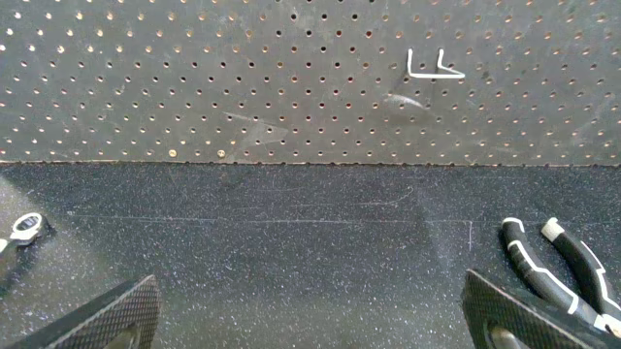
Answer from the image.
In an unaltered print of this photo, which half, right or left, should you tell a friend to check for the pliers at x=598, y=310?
right
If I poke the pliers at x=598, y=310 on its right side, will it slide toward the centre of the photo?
yes
